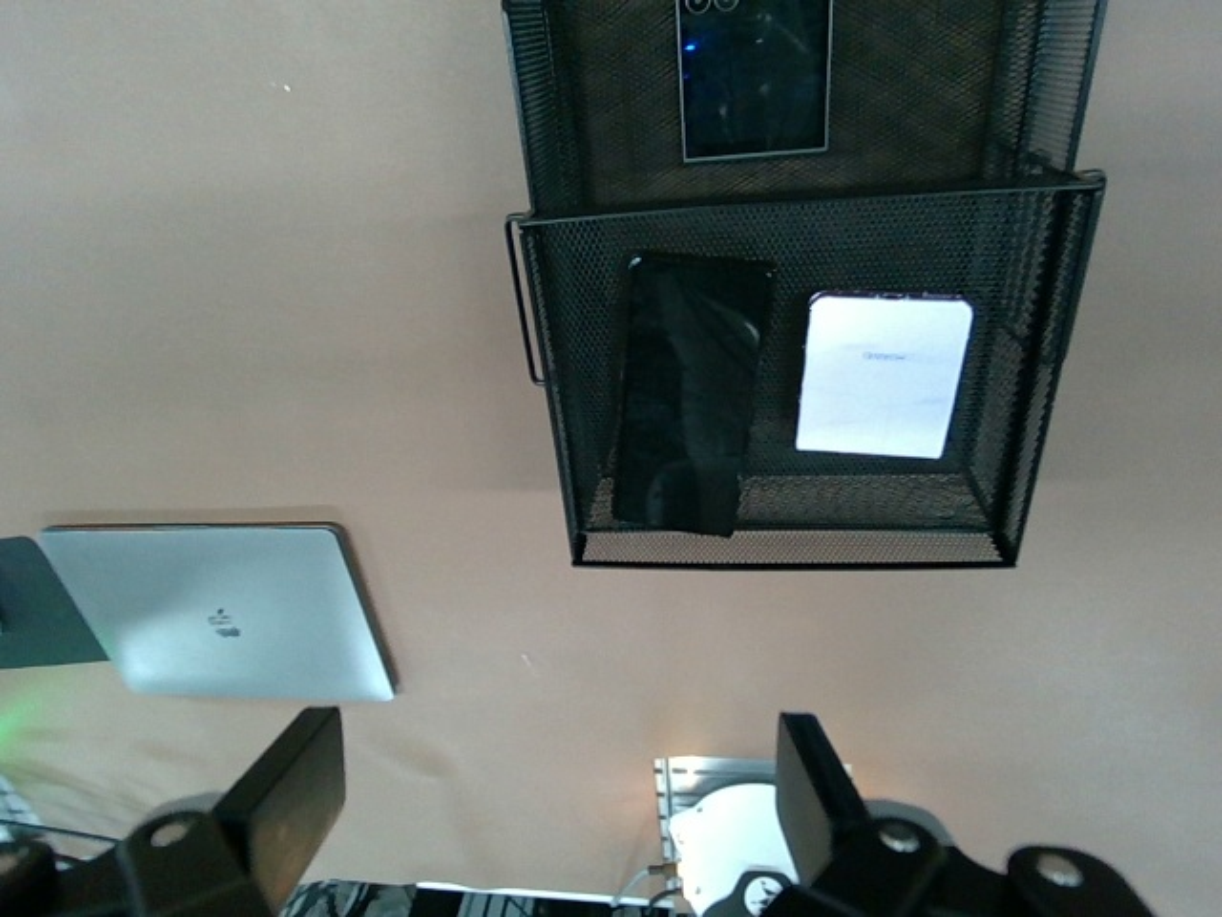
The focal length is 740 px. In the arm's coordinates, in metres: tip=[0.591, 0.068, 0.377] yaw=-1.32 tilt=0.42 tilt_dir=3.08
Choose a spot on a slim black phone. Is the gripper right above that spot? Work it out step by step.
Slim black phone: pixel (697, 310)
Where the gripper would land: (653, 344)
Gap right in the image ≈ 0.021 m
Gap up in the image ≈ 0.019 m
Image right, in the arm's axes = (cos(yaw), sin(yaw)) = (cos(-1.32), sin(-1.32)) = (0.248, -0.969)
Image up, in the arm's axes = (-sin(yaw), cos(yaw)) = (0.969, 0.248)
Move = gap right · image right + gap up · image up = 0.021 · (0.248, -0.969) + 0.019 · (0.969, 0.248) = (0.024, -0.016) m
Target = tip + move = (0.591, 0.068) + (0.024, -0.016) = (0.615, 0.052) m
Distance to move = √(0.024² + (-0.016)²) = 0.029 m
Lined up (within 0.02 m)? 0.029 ≥ 0.02, so no
